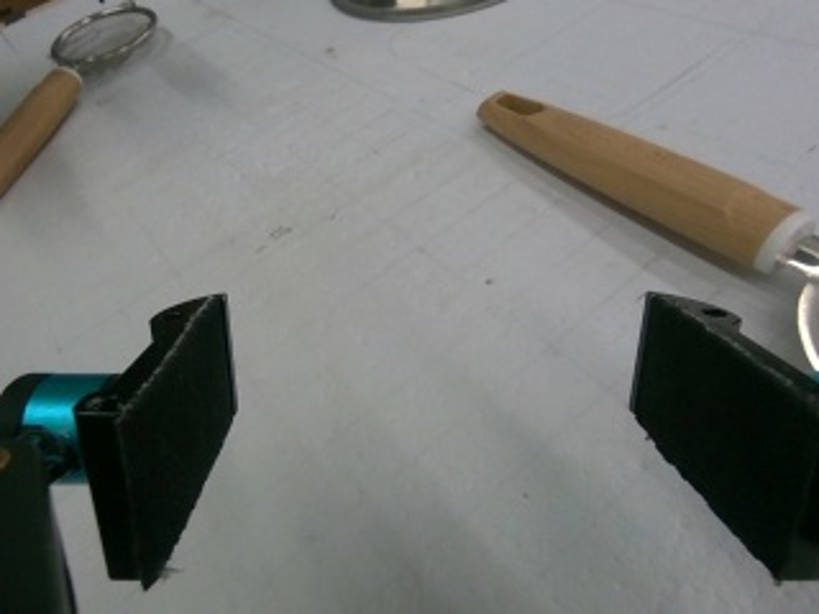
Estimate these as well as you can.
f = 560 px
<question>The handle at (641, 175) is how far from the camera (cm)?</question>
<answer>Somewhere near 17.1 centimeters.</answer>
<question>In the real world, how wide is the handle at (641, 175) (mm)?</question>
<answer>About 20 millimeters across.</answer>
